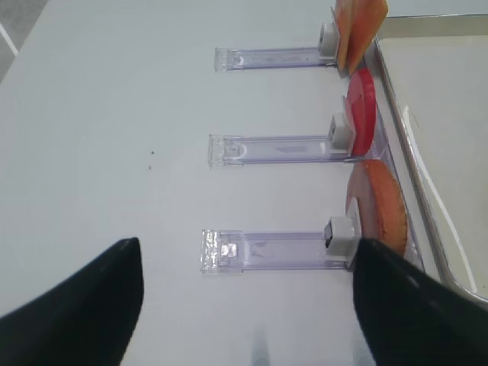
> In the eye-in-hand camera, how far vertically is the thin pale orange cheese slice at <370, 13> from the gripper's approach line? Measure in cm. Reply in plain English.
Jog 7.6 centimetres up.
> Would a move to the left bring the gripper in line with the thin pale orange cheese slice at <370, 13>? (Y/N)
N
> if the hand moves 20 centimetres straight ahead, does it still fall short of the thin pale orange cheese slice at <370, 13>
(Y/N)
Y
